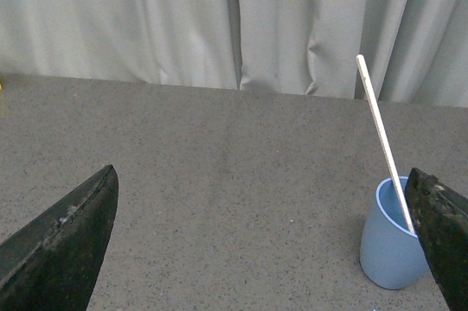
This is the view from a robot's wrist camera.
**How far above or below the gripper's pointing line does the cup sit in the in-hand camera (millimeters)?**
down by 201

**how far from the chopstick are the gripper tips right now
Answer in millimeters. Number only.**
256

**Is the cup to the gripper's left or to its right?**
right

